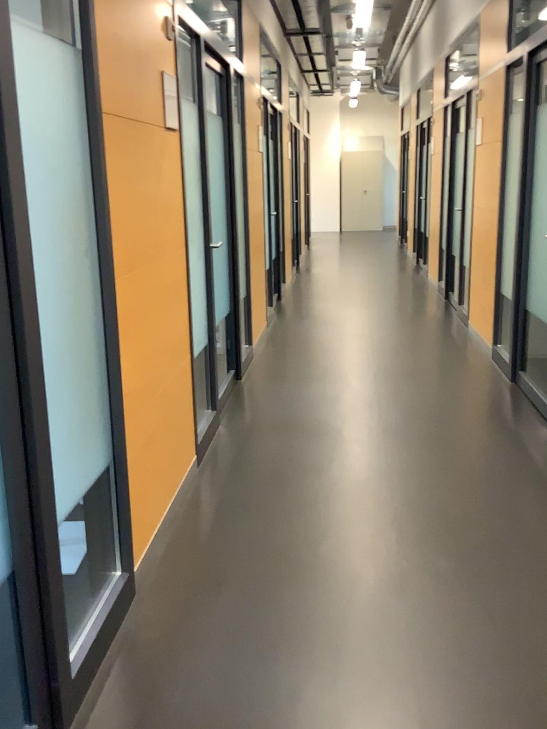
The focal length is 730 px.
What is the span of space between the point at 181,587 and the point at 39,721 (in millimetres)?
818

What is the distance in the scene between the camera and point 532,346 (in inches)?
164

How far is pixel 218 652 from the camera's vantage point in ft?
7.24

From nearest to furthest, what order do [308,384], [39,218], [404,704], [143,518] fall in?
[39,218] < [404,704] < [143,518] < [308,384]

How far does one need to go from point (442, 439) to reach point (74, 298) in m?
2.39

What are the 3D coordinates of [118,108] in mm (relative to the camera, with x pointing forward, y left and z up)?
(2297, 492, 814)

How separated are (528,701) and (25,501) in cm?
140

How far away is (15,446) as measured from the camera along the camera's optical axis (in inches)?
65.3

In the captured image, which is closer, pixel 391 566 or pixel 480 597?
pixel 480 597

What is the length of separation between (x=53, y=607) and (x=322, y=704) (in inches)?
29.7

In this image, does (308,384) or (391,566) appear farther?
(308,384)

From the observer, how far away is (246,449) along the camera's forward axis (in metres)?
3.84

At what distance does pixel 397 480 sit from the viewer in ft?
11.1

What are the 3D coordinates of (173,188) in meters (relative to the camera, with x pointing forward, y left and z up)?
(2.89, 0.40, 0.70)

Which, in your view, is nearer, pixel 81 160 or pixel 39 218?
pixel 39 218

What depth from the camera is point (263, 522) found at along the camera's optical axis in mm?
3020

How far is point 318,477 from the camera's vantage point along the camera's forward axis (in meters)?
3.45

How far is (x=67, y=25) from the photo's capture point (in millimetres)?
2025

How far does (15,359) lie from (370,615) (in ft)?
4.60

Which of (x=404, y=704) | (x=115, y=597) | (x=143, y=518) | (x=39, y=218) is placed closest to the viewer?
(x=39, y=218)

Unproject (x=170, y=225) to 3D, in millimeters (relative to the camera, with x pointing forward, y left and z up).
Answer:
(2871, 406, 548)

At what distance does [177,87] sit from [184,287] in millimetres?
878

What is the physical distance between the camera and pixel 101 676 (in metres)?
2.09
